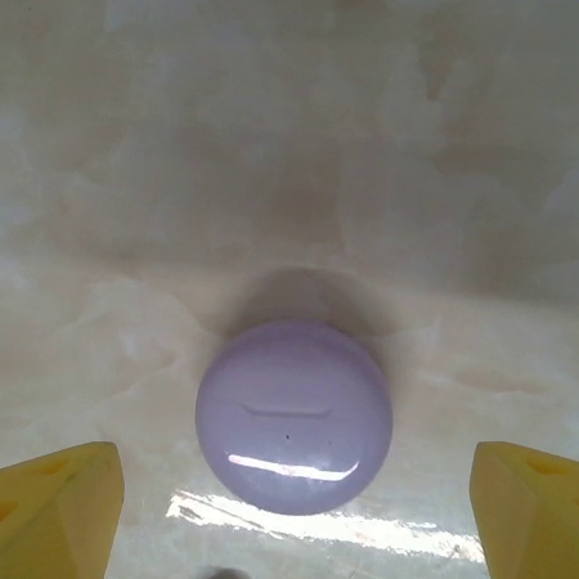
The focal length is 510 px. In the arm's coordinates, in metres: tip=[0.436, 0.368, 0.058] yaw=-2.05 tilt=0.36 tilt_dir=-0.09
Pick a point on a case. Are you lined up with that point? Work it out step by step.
Case: pixel (294, 435)
Where the gripper would land: (312, 412)
Error right in the picture: about -0.005 m
Error up in the picture: about -0.006 m
Picture right, in the arm's axes = (cos(yaw), sin(yaw)) = (cos(-2.05), sin(-2.05)) = (-0.461, -0.887)
Picture up, in the arm's axes = (-sin(yaw), cos(yaw)) = (0.887, -0.461)
Move = error right * picture right + error up * picture up = -0.005 * (-0.461, -0.887) + (-0.006) * (0.887, -0.461) = (-0.003, 0.007) m
Goal = tip + move = (0.436, 0.368) + (-0.003, 0.007) = (0.433, 0.375) m
Distance to move = sqrt((-0.003)^2 + 0.007^2) = 0.008 m
Lined up (within 0.02 m)? 0.008 < 0.02, so yes
